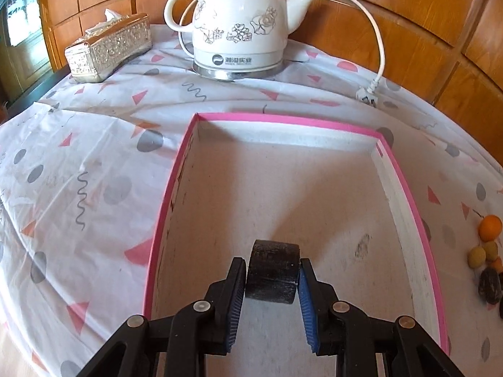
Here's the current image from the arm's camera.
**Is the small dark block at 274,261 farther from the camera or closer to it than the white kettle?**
Closer.

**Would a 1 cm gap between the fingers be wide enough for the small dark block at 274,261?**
No.

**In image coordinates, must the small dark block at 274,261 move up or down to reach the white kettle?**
Up.

